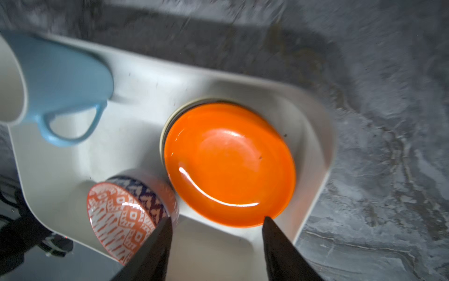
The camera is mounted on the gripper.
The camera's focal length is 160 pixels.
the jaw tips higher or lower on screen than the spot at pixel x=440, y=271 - Higher
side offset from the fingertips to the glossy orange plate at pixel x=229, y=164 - Right by 1.7 centimetres
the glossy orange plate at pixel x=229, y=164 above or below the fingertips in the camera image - Above
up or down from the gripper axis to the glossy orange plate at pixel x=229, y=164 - Down
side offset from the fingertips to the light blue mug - Left by 15.9 centimetres
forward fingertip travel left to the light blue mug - 10.3 centimetres
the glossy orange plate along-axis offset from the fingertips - 9.2 centimetres
